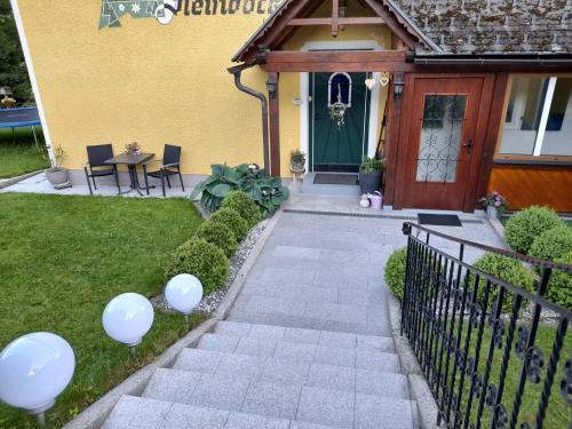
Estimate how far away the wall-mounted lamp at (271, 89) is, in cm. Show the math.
Opposite edges: (271, 77), (271, 98)
Physical size ≈ 37.3 cm
Size in the image = 98 - 77 = 21 px
Focal length ≈ 400 px
Depth = focal length · physical size / size in the image = 400 · 37.3 / 21 = 710.5 cm
